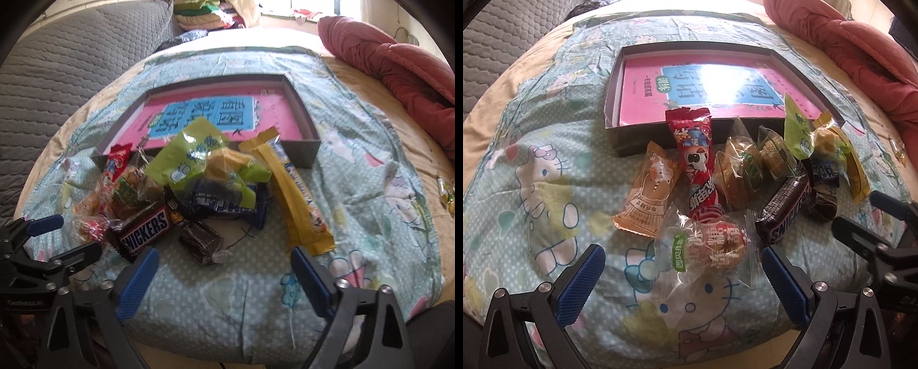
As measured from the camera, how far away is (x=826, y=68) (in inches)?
15.71

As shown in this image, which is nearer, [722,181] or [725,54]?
[722,181]

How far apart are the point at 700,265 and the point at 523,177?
7.58 inches

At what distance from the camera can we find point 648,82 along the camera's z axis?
0.234 meters

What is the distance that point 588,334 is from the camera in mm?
93

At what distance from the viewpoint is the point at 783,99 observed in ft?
0.798

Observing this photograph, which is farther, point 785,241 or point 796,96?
point 796,96

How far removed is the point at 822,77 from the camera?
0.339 m

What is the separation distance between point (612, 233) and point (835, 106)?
0.444 m

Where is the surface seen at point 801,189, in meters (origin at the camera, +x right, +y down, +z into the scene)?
(0.090, 0.003, 0.134)

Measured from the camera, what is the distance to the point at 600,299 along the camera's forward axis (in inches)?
4.21

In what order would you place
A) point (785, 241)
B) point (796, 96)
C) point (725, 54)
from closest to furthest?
point (785, 241) → point (796, 96) → point (725, 54)

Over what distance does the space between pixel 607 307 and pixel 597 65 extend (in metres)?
0.364

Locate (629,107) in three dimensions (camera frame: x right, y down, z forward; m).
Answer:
(-0.071, -0.091, 0.203)

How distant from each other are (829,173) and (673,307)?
7.55 inches

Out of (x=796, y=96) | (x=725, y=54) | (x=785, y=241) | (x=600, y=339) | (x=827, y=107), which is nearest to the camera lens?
(x=600, y=339)

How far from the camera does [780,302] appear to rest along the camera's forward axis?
116mm

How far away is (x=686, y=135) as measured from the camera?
0.463 ft

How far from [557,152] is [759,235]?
201 millimetres

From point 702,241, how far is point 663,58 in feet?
1.017

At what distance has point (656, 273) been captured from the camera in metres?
0.119

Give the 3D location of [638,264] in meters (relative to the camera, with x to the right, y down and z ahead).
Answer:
(-0.036, 0.056, 0.121)

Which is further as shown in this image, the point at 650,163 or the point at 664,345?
the point at 650,163
